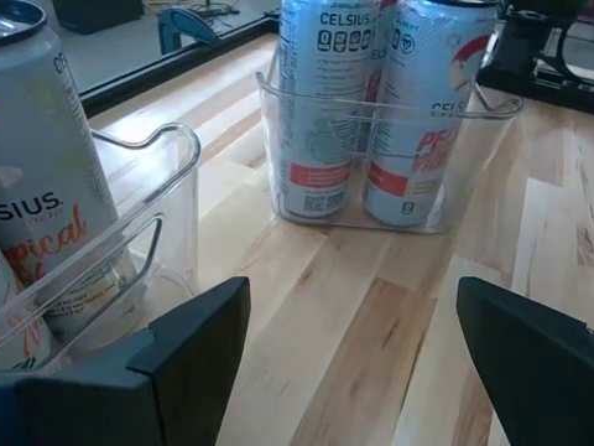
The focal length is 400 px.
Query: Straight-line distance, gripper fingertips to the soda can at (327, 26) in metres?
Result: 0.161
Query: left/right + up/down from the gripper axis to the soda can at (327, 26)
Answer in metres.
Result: 0.009 left, 0.083 up
